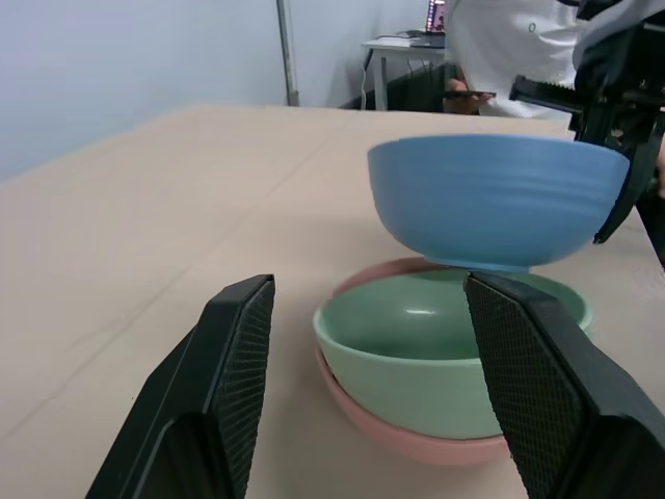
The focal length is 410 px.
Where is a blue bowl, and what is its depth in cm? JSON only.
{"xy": [509, 203], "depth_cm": 18.8}
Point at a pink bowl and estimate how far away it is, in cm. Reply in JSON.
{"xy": [426, 449], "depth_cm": 16.9}
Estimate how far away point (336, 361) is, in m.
0.18
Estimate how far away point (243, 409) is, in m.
0.07
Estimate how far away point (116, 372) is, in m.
0.29
